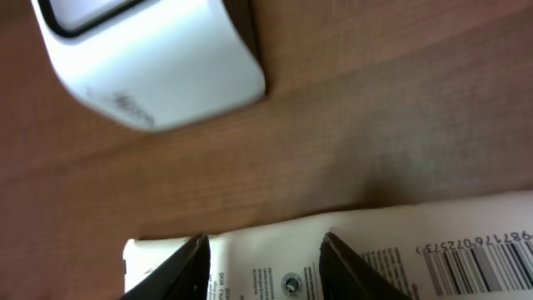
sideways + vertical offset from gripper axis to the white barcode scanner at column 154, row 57 left: 4.9 centimetres, up: 5.8 centimetres
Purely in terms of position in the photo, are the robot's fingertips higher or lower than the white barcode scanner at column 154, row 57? lower
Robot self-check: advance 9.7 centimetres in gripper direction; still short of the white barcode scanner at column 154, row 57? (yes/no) no
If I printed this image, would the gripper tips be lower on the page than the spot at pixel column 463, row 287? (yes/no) no
